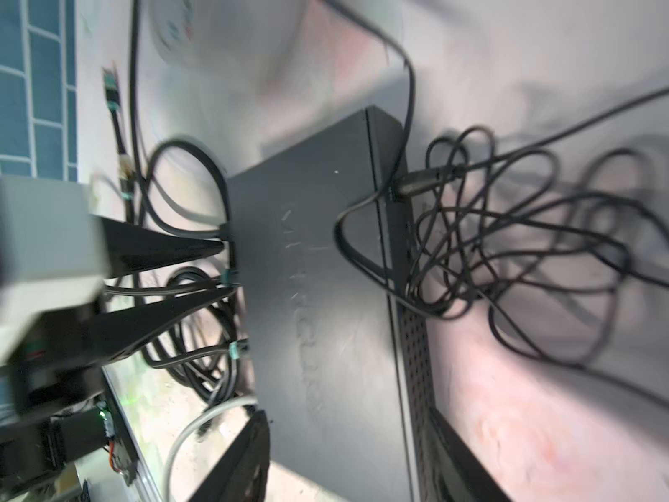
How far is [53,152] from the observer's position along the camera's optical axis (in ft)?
1.714

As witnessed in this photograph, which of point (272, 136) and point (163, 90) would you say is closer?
point (272, 136)

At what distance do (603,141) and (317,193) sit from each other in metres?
0.092

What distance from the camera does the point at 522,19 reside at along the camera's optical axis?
0.315 feet

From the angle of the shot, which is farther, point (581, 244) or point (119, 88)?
point (119, 88)

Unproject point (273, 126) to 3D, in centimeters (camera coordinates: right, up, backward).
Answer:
(-3.7, 7.1, -17.8)

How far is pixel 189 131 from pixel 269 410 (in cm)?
22.1

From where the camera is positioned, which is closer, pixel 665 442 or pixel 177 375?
pixel 665 442

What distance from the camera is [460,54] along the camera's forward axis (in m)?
0.109

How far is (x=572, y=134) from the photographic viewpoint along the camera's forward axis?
0.089m

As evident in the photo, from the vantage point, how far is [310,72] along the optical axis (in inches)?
6.15

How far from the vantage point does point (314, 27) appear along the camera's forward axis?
0.153 metres

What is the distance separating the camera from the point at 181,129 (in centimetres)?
25.5

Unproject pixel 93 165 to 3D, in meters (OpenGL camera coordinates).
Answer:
(-0.361, 0.120, -0.438)

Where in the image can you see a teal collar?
(230,275)

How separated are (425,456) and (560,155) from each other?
10.3cm

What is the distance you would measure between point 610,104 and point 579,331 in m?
0.066

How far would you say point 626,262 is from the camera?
8.2 cm
